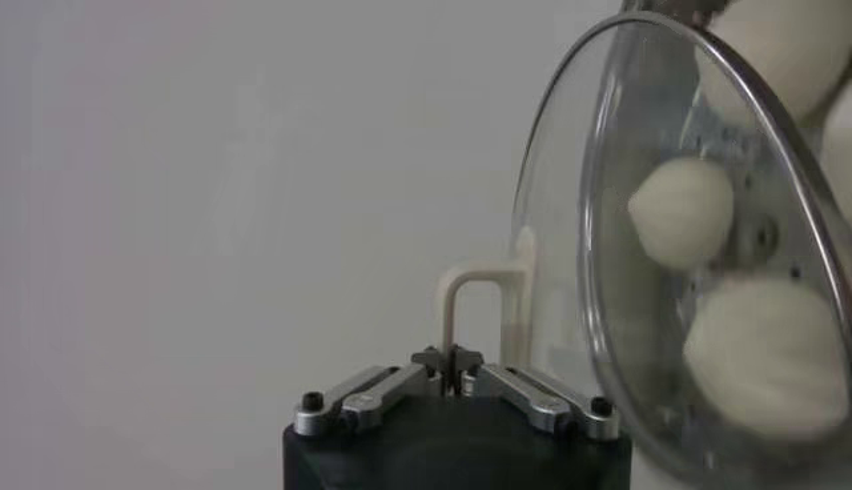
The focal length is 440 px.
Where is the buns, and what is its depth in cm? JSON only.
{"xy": [682, 213], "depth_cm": 28.1}
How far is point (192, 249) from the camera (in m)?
0.517
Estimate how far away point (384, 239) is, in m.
0.516
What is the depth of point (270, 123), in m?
0.508
